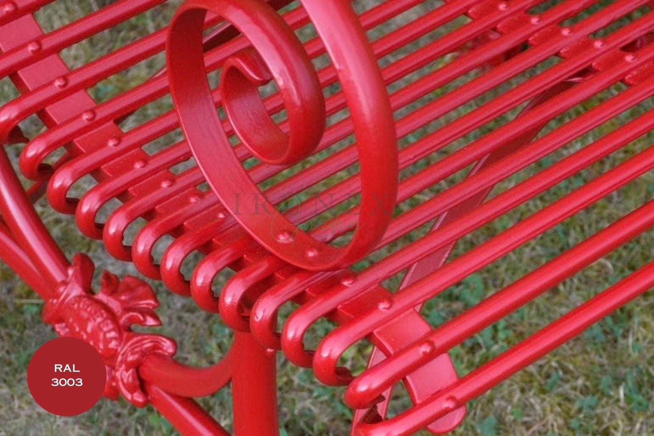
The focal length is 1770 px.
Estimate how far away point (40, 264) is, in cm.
130.8
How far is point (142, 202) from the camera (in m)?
1.102
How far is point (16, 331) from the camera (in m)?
1.625
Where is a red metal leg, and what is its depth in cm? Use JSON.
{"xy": [254, 388], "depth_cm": 121.3}
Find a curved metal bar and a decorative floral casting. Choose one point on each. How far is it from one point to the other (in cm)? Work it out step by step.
Curved metal bar: pixel (186, 375), depth ≈ 125.3 cm
Decorative floral casting: pixel (110, 323), depth ≈ 129.2 cm
Difference in the image plane ≈ 6.8 cm
Depth difference = 129.2 − 125.3 = 3.9 cm
Total distance = √(difference in the image plane² + depth difference²) = √(6.8² + 3.9²) = 7.8 cm
